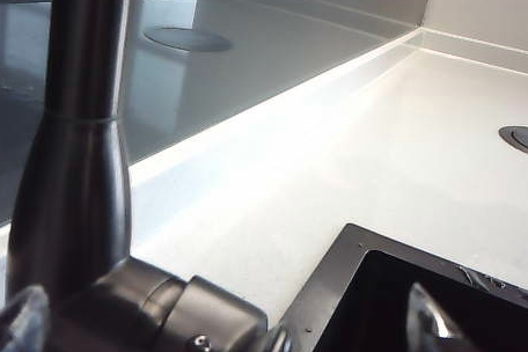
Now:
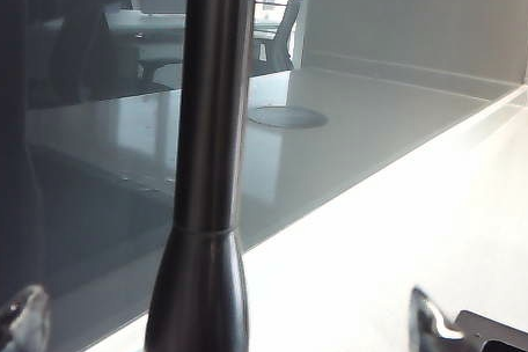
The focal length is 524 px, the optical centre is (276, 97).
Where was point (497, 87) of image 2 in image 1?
[395, 27]
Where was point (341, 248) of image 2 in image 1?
[236, 166]
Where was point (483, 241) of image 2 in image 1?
[371, 164]
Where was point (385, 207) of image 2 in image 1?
[283, 131]
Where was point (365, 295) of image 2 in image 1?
[257, 211]
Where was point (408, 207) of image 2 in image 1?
[305, 133]
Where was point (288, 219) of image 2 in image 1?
[185, 135]
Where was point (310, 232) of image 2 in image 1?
[207, 148]
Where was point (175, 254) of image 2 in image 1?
[46, 144]
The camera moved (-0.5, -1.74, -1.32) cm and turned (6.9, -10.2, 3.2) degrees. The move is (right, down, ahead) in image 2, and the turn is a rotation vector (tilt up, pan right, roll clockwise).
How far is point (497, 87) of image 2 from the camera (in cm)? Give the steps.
In image 1: (395, 27)
Lens distortion: small
Without the rotation = (395, 27) rotated by (-6.9, 10.2, -3.2) degrees = (494, 79)
Shift in y = 79 - 87 = -8 px, too small to triangulate
Depth by eye ≈ 100.1 cm
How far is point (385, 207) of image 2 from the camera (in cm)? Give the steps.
In image 1: (283, 131)
Lens distortion: small
Without the rotation = (283, 131) rotated by (-6.9, 10.2, -3.2) degrees = (382, 193)
Shift in y = 193 - 207 = -14 px
Pixels from centre = 193 - 97 = 96 px
Depth = (focal length · move down - pixels from centre · move ahead) / shift = (524 · (-1.74) - 96 · (-1.32)) / (-14) = (-911.76 - (-126.72)) / (-14) = -785.04 / (-14) = 56.1 cm
